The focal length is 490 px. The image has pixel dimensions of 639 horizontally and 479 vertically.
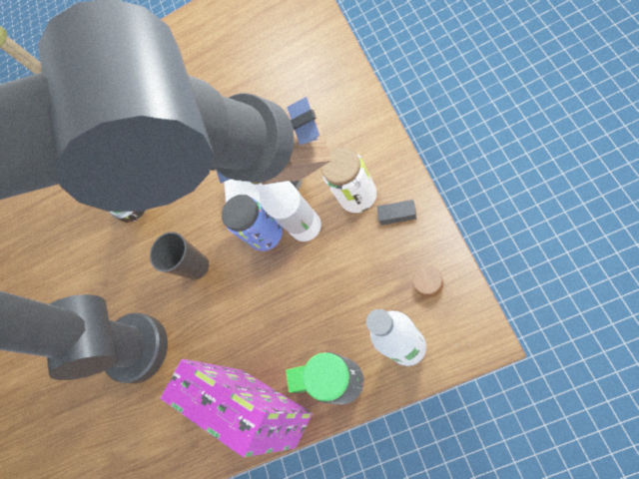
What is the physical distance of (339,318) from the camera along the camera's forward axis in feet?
2.726

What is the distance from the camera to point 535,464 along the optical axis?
124.9cm

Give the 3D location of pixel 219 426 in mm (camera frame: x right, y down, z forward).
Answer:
(-131, 244, 636)

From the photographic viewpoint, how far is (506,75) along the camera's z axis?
1.629m

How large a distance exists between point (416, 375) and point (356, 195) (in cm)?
30.5

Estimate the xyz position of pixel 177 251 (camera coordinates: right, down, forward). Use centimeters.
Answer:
(-27.0, 2.4, 92.7)

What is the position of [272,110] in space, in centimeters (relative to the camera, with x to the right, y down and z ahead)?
(-4.4, -12.0, 45.4)

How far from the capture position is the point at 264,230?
0.849m

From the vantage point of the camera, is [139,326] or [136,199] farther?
[139,326]

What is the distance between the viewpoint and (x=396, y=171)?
88.8 cm

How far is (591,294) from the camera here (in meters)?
1.337

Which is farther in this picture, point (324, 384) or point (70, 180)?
point (324, 384)

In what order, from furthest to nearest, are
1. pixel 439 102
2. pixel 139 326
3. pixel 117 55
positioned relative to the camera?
pixel 439 102
pixel 139 326
pixel 117 55

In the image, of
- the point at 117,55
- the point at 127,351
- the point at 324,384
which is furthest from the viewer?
the point at 127,351

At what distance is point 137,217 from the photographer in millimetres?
1026

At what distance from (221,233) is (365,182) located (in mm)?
321

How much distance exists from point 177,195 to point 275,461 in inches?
50.97

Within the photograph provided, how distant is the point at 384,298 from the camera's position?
2.685 feet

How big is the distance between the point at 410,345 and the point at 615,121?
48.51 inches

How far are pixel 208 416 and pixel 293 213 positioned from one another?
330 millimetres

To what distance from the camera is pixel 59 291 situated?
1038mm

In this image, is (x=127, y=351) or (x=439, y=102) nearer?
(x=127, y=351)

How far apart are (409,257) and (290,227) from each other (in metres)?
0.210
